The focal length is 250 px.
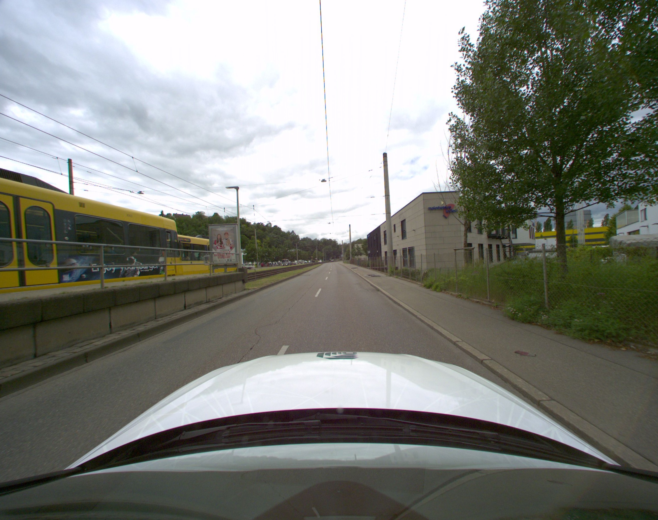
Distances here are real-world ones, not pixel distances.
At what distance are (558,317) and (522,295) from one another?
1067 millimetres

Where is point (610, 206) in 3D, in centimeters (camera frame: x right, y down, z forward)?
(820, -151, 729)

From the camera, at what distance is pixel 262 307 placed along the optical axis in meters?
8.28

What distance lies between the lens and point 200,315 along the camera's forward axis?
23.2 ft

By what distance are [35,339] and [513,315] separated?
28.6ft

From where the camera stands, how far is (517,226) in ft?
23.6

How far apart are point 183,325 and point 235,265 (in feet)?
20.7

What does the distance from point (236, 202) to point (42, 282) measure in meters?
7.24

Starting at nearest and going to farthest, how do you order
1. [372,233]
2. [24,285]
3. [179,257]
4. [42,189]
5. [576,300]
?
1. [576,300]
2. [24,285]
3. [42,189]
4. [179,257]
5. [372,233]

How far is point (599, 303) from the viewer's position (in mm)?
4250

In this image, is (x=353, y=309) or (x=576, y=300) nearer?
(x=576, y=300)

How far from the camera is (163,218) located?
1040 cm

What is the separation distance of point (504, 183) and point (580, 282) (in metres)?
2.56

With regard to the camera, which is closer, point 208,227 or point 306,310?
point 306,310

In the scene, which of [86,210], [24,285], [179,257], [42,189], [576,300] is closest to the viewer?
[576,300]

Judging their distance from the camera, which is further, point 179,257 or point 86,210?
point 179,257

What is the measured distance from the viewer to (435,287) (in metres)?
10.9

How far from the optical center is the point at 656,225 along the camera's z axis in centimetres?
2483

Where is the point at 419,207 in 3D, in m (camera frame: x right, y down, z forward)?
(8.51, -4.96, 24.38)

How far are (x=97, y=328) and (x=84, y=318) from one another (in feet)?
1.02

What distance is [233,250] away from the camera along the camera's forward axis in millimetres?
12251

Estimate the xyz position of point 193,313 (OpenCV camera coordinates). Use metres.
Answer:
(-3.86, 1.49, 6.79)

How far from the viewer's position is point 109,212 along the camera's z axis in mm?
7819
